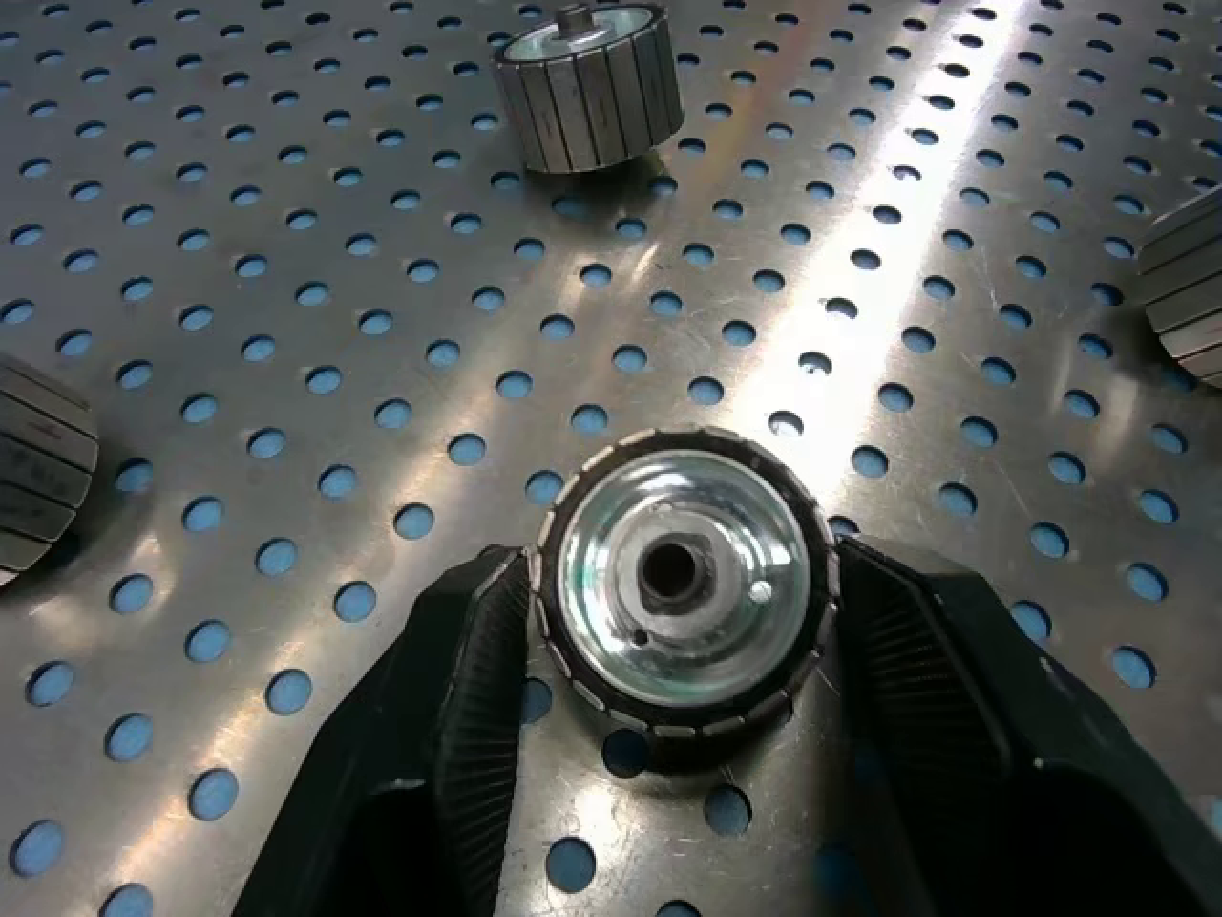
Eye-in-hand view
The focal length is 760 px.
Question: How wide does the roller measure? (Unit: mm)
Answer: 41

Question: Depth of the roller from the viewer? (Unit: mm)
Answer: 101

